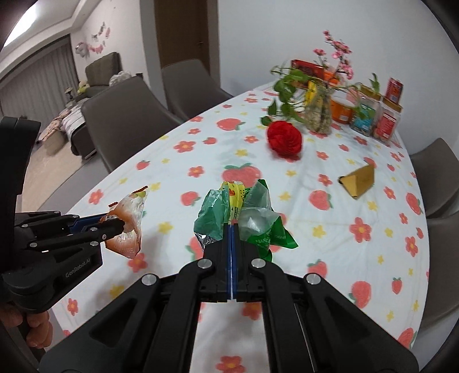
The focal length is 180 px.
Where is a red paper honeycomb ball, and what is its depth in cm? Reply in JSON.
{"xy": [285, 139], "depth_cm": 35.8}
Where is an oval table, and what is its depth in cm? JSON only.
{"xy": [201, 149], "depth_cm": 41.9}
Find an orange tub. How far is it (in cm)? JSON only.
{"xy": [341, 110], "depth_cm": 50.7}
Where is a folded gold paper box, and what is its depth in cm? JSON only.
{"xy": [359, 182], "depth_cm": 29.0}
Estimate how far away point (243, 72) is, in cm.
103.8
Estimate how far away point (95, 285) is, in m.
0.191
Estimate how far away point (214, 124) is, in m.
0.505
